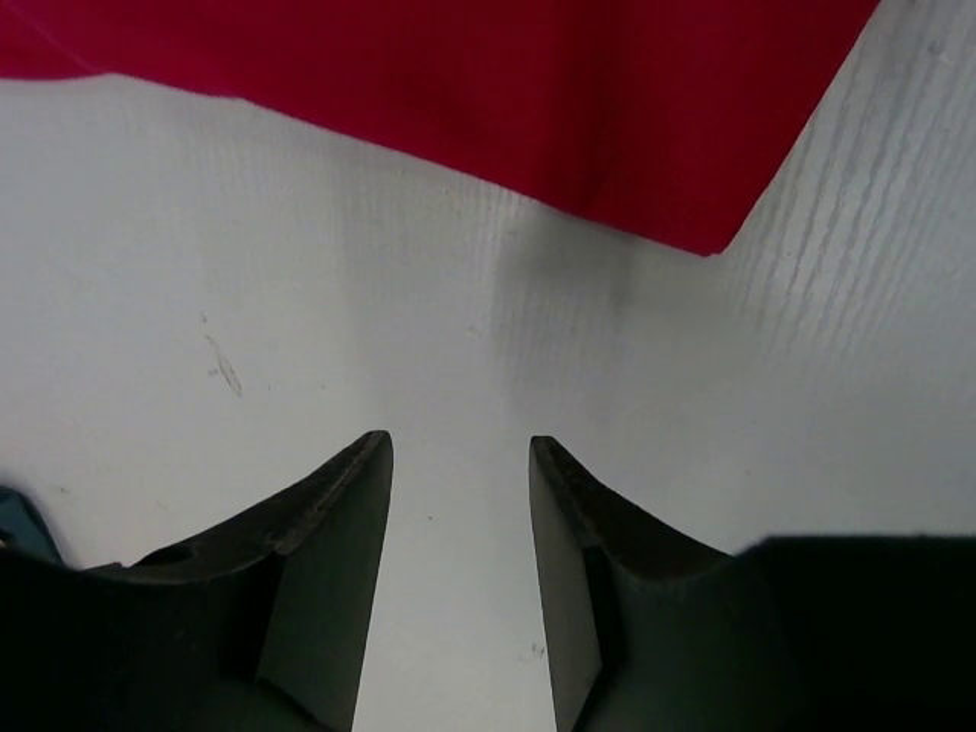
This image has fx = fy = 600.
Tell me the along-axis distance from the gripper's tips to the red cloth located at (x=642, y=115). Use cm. Roughly 6.4 cm.
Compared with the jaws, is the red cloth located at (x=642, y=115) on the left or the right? Right.
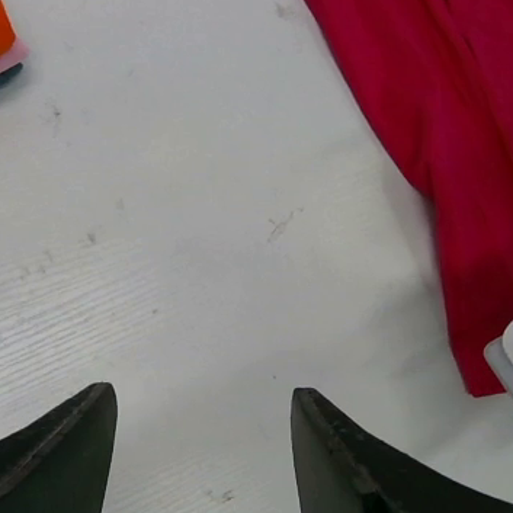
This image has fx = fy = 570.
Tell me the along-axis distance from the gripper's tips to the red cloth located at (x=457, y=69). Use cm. Roughly 36.0 cm.
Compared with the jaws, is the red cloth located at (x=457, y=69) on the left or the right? Right.
